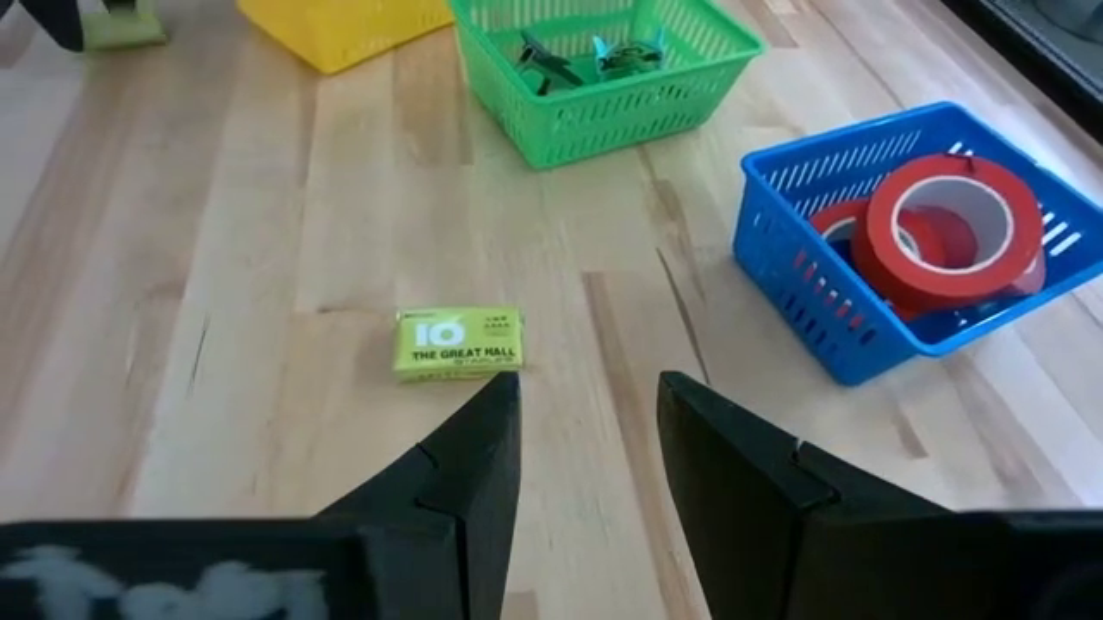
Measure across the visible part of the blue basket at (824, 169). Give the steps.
True span: about 15.3 cm
Opposite edges: (756, 285), (1063, 181)
Span in pixels = sqrt((1063 - 756)^2 + (285 - 181)^2) = 324 px
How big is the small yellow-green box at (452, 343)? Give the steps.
True span: about 5.0 cm
Opposite edges: (396, 345), (520, 341)
Span in pixels = sqrt((520 - 396)^2 + (345 - 341)^2) = 124 px
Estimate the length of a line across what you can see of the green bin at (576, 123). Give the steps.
True span: about 15.3 cm
Opposite edges: (471, 84), (733, 84)
Span in pixels = 733 - 471 = 262 px
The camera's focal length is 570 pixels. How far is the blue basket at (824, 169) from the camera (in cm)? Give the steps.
Depth = focal length * true span / span in pixels = 570 * 15.3 / 324 = 26.9 cm
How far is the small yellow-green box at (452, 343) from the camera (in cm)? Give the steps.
Depth = focal length * true span / span in pixels = 570 * 5.0 / 124 = 23.0 cm
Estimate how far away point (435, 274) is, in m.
0.266
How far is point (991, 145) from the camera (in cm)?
28.8
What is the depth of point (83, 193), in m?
0.270
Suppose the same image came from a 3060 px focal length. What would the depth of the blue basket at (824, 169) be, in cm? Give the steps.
Depth = focal length * true span / span in pixels = 3060 * 15.3 / 324 = 144.5 cm
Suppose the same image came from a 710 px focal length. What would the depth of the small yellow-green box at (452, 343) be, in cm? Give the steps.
Depth = focal length * true span / span in pixels = 710 * 5.0 / 124 = 28.6 cm
